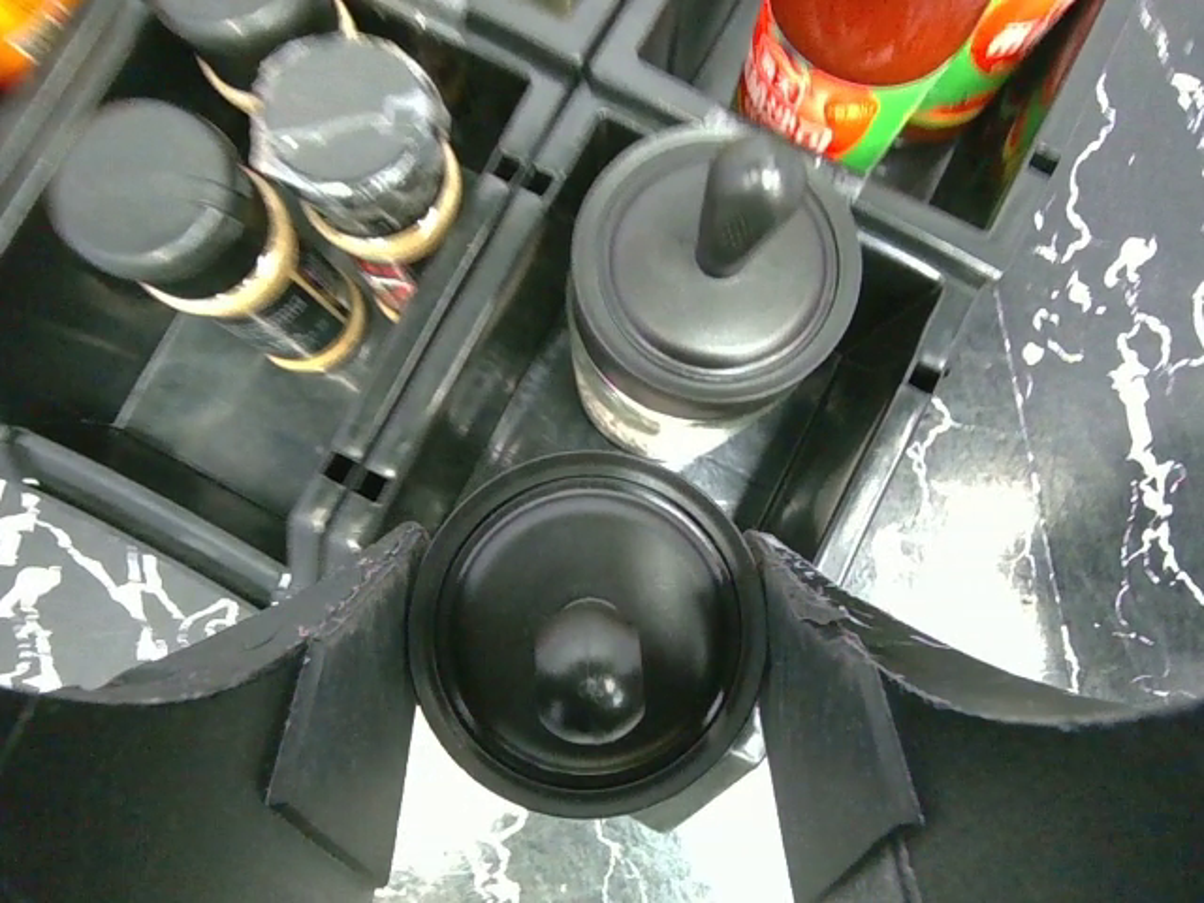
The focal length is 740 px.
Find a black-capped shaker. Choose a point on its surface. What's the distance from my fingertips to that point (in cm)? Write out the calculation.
Where the fingertips would meet: pixel (595, 553), depth ≈ 14.9 cm
Black-capped shaker: pixel (587, 649), depth ≈ 9.5 cm
Ahead = object depth - fingertip depth = 9.5 - 14.9 = -5.4 cm
Right of the fingertips ≈ 0.0 cm
Down from the fingertips ≈ 0.6 cm
Straight-line distance = √(ahead² + right² + down²) = √((-5.4)² + 0.0² + 0.6²) = 5.4 cm
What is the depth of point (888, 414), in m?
0.185
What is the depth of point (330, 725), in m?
0.088
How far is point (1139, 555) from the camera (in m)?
0.259
